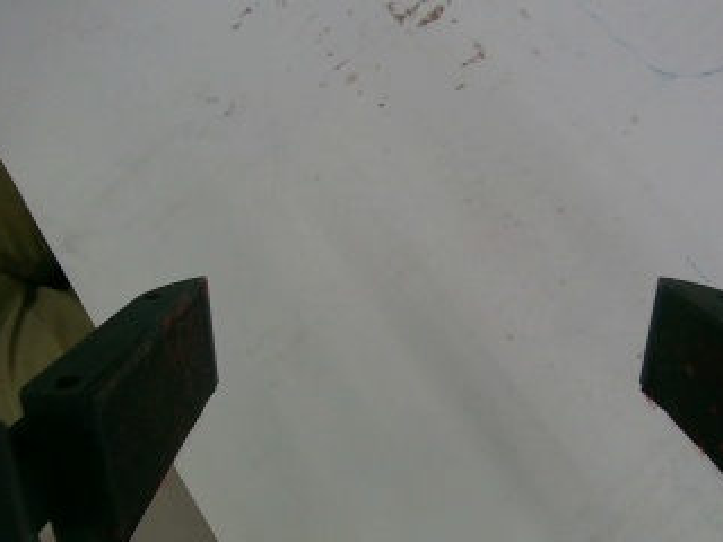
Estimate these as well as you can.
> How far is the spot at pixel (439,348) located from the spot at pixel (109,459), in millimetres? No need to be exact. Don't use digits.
One hundred ninety millimetres
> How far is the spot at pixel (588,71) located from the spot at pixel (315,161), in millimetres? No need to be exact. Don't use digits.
One hundred fifty-three millimetres
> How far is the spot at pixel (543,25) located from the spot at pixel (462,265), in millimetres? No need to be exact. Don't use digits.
One hundred forty millimetres
